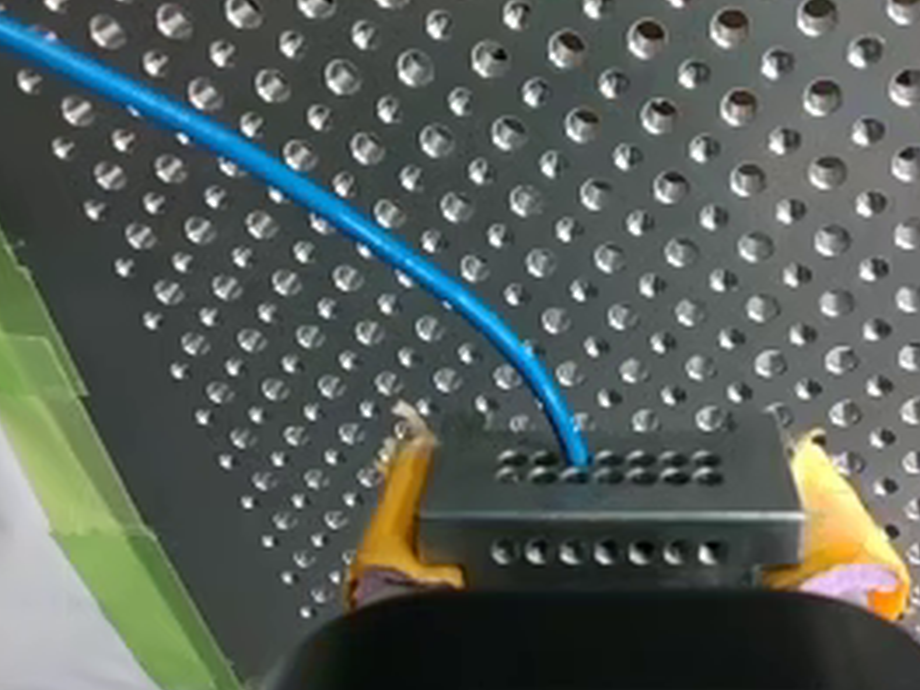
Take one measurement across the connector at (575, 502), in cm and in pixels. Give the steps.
Physical span ≈ 4.1 cm
Endpoints: (421, 502), (795, 502)
Span in pixels = 795 − 421 = 374 px
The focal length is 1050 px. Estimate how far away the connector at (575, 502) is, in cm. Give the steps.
Distance = focal length × physical span / span in pixels = 1050 × 4.1 / 374 = 11.5 cm
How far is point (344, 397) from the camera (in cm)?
34.3
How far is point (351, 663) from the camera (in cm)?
8.1
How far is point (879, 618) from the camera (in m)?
0.085
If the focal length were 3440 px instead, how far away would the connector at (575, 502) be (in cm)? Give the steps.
Distance = focal length × physical span / span in pixels = 3440 × 4.1 / 374 = 37.7 cm
